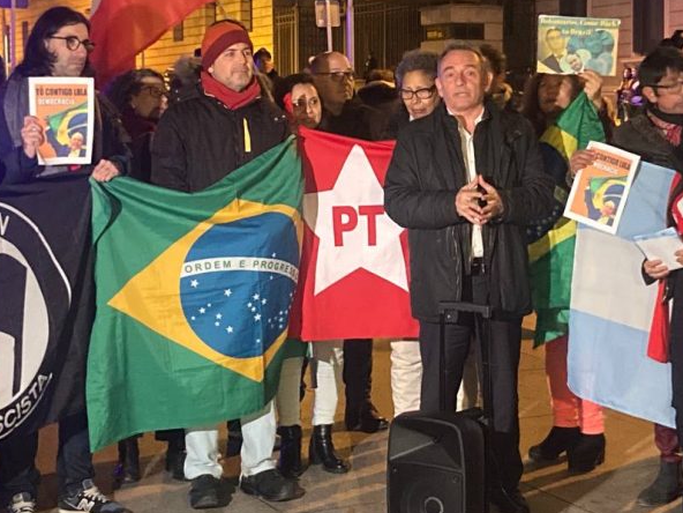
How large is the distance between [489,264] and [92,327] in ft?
5.94

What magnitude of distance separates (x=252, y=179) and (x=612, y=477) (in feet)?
7.64

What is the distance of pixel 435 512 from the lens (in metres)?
5.65

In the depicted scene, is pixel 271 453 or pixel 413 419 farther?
pixel 271 453

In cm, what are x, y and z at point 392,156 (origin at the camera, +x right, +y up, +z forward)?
(23, 45, 623)

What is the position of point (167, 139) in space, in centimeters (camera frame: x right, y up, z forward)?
(-81, 55, 650)

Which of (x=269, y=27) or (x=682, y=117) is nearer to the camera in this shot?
(x=682, y=117)

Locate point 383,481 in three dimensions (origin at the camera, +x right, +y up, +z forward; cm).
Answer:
(21, -110, 688)

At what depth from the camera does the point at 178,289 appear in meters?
6.45

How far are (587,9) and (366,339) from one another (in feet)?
94.5

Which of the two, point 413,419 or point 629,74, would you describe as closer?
point 413,419

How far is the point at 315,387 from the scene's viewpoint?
7.22m

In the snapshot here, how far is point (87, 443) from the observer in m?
6.40

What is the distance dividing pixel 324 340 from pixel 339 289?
27 centimetres

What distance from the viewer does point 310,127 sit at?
7.60 meters

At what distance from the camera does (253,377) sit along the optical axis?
6.57 metres

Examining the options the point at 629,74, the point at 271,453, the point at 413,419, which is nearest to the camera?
the point at 413,419

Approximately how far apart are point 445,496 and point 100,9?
3.88m

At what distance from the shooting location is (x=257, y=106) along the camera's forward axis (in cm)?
670

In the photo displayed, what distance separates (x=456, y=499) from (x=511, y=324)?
957mm

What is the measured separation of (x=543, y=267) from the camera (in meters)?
7.17

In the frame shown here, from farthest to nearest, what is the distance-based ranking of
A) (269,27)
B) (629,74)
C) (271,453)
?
(269,27) → (629,74) → (271,453)

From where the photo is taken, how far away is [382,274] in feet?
23.8
